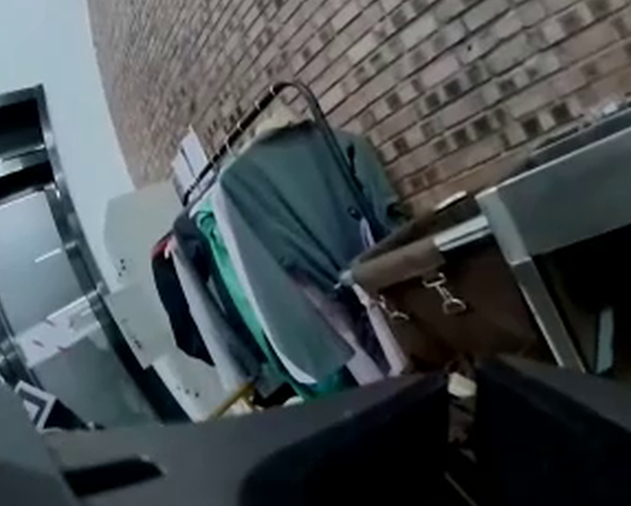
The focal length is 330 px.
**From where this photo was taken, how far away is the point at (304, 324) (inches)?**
29.8

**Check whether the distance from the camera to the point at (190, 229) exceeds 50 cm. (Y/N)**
Y

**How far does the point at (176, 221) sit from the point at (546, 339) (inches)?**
41.0

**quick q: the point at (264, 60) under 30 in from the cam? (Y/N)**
N

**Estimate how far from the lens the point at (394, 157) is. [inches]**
36.6

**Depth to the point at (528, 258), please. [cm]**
27.2

